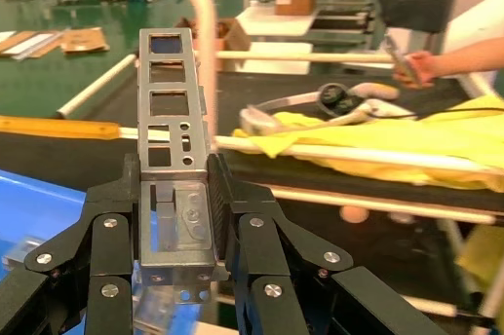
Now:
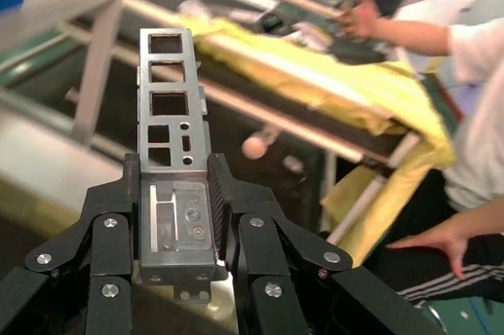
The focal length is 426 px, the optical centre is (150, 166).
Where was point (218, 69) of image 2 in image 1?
[306, 172]
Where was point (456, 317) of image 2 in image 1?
out of view
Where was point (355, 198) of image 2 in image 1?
[499, 255]
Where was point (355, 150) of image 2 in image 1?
[479, 213]
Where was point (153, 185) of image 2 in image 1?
moved
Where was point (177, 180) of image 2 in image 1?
moved
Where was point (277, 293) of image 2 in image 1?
on the gripper
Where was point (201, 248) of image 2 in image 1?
moved
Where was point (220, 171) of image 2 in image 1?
on the gripper
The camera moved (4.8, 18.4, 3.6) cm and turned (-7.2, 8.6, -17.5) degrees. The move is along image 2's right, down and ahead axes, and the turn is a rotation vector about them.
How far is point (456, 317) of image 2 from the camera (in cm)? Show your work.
Same point in image 1: out of view, so can't triangulate
Estimated depth: about 155.6 cm
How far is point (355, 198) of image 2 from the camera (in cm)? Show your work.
Same point in image 1: (499, 255)
Lens distortion: too large to triangulate
Estimated depth: about 94.4 cm
